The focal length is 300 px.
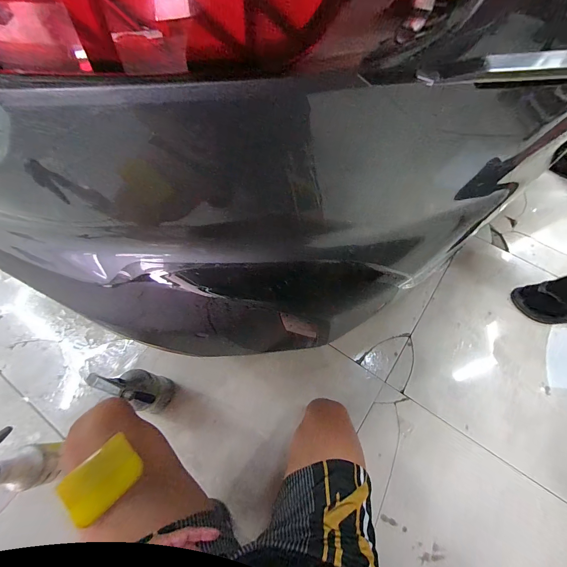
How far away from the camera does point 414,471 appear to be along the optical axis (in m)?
0.753

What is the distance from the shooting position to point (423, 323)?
908mm

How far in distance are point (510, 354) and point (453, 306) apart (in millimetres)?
199

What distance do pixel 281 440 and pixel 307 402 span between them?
0.116 meters

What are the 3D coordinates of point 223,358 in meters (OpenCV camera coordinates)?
(-0.166, 0.210, 0.842)

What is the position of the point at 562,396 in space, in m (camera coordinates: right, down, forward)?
(0.749, 0.303, 0.811)

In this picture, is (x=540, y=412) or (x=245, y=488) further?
(x=540, y=412)

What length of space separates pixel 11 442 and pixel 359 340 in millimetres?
977

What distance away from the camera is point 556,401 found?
0.812 meters

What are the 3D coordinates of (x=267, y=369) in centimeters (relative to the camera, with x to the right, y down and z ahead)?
(-4.5, 24.0, 84.0)

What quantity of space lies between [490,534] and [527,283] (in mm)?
698

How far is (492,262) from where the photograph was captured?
1.010m

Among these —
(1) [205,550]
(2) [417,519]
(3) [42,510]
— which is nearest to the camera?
(1) [205,550]

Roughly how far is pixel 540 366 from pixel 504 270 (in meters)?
0.310

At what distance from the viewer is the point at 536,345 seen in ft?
2.920

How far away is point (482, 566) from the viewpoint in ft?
2.164

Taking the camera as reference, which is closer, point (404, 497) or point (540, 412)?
point (404, 497)

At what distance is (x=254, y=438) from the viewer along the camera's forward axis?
2.572 feet

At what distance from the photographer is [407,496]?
0.730 metres

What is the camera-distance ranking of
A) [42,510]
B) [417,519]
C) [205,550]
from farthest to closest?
[42,510] > [417,519] > [205,550]

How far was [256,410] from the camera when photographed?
2.654ft

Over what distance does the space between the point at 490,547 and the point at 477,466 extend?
15.4 centimetres

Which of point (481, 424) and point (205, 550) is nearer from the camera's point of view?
point (205, 550)
